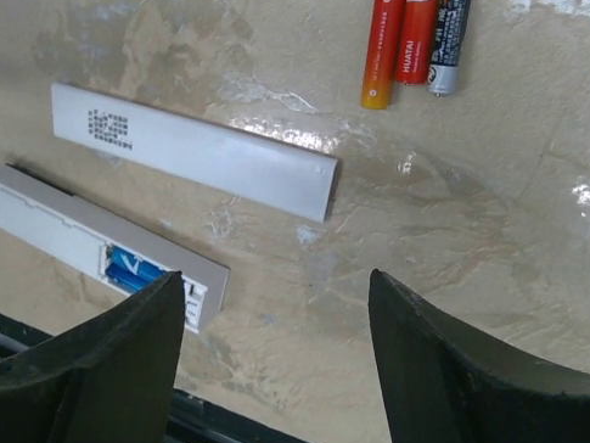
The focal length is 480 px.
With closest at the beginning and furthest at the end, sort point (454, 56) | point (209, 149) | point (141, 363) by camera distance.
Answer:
1. point (141, 363)
2. point (454, 56)
3. point (209, 149)

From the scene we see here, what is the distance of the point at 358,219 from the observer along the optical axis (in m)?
0.202

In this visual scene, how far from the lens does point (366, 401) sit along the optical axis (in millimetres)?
235

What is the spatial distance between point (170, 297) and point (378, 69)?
0.105 meters

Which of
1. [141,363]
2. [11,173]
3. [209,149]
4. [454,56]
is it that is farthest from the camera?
[11,173]

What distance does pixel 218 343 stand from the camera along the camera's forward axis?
0.854ft

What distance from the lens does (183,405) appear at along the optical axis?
0.294 m

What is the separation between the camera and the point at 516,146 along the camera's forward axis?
0.554ft

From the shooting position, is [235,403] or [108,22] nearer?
[108,22]

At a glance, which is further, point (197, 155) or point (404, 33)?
point (197, 155)

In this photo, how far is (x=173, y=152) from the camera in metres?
0.220

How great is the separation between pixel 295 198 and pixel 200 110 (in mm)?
59

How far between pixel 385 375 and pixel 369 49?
110 millimetres

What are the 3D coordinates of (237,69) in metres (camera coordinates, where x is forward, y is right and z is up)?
(0.199, -0.024, 0.063)

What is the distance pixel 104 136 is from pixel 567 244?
0.207m

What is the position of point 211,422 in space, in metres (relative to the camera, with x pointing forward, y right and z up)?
(0.289, -0.051, -0.123)

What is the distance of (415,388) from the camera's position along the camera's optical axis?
9.6 centimetres

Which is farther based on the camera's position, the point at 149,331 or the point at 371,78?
the point at 371,78

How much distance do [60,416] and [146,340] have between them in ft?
0.129

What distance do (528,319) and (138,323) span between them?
155 mm

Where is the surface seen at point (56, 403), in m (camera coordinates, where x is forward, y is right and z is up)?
(0.061, -0.031, -0.024)

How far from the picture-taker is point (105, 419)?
0.078m

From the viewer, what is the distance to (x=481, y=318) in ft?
0.645
